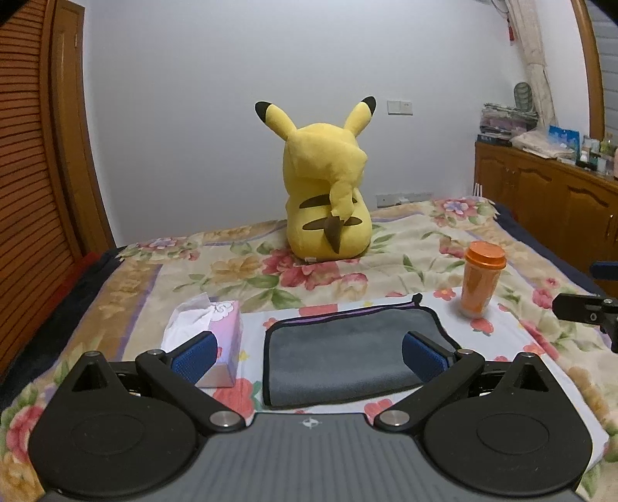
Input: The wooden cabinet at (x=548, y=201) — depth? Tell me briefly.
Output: 1120 mm.
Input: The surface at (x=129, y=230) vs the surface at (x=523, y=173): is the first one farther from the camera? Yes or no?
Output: Yes
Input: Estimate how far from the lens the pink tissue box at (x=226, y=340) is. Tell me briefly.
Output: Approximately 411 mm.
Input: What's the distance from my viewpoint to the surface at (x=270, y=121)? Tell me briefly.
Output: Somewhere near 756 mm.
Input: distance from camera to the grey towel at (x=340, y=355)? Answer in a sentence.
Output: I'd estimate 432 mm.
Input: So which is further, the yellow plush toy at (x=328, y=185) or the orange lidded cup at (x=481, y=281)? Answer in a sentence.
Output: That would be the yellow plush toy.
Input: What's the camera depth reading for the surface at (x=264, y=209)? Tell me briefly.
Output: About 1734 mm from the camera.
